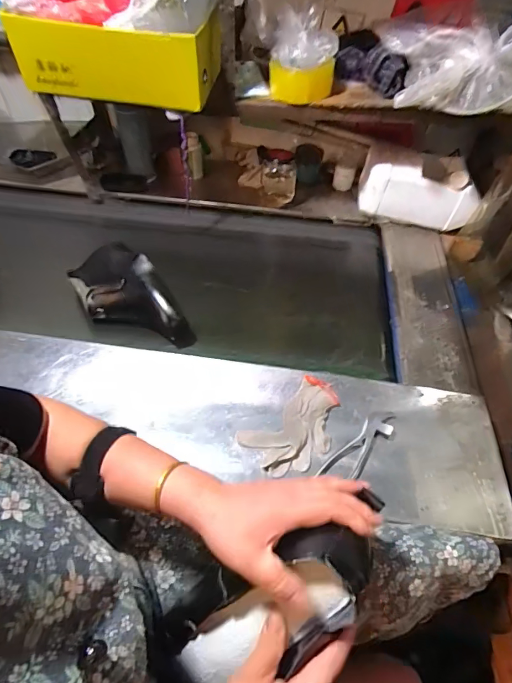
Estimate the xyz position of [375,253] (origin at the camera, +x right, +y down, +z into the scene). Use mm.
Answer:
(274, -202, 964)

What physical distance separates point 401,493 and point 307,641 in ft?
0.894

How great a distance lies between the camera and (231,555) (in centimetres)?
35.0

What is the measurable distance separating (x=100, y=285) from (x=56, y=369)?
18.3cm

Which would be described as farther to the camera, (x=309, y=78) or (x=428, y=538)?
(x=309, y=78)

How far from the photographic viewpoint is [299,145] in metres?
1.112

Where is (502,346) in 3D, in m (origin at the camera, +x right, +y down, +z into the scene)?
(0.505, 0.010, 0.863)

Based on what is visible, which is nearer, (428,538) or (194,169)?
(428,538)

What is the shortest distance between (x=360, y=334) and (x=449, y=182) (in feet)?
1.406

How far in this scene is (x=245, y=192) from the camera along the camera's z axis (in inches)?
41.31

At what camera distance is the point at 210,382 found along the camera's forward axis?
68.4 cm

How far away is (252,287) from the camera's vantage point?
0.897 m

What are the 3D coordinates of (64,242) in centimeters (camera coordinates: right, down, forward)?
(-43.2, -22.4, 95.0)

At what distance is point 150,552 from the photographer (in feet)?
1.556

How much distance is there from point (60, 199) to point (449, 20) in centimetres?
92.3

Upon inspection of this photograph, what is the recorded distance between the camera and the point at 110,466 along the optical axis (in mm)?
404

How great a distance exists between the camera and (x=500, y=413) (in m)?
0.767

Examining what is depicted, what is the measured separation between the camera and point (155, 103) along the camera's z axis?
747 mm

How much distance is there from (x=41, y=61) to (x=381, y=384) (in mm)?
792

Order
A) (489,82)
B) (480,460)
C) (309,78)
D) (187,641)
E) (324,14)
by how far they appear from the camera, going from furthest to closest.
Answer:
(324,14), (309,78), (489,82), (480,460), (187,641)

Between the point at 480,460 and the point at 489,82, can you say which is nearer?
the point at 480,460

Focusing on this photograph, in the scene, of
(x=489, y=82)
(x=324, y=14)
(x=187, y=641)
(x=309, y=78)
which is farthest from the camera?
(x=324, y=14)

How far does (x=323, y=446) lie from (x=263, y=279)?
0.412 meters
